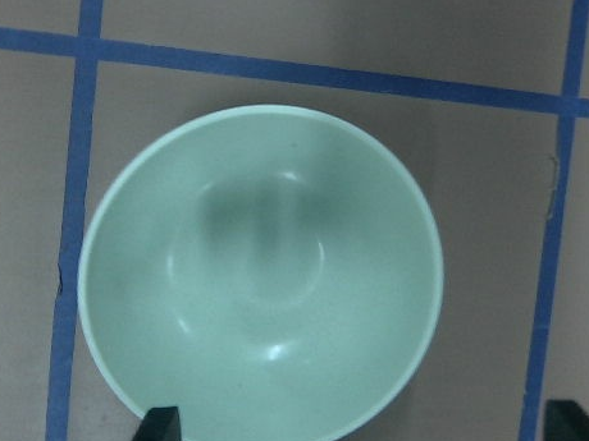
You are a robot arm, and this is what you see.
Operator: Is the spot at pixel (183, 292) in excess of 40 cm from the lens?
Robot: No
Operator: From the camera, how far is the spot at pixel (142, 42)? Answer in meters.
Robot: It's roughly 0.278 m from the lens.
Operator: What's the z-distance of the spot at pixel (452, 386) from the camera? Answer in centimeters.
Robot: Around 31.3 cm.
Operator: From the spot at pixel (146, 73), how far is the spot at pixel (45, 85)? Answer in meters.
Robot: Somewhere around 0.046 m.
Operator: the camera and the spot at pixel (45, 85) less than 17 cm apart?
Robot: No
